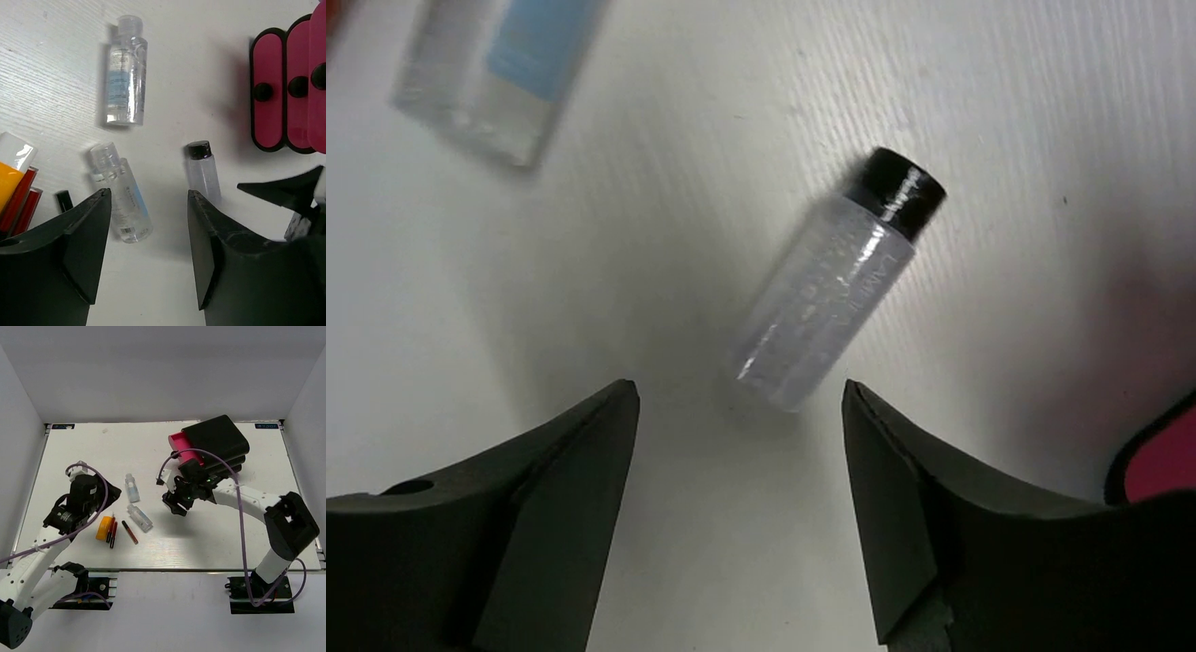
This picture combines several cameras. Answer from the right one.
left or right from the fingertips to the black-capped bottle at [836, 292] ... Right
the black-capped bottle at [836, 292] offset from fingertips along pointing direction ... 4.3 cm
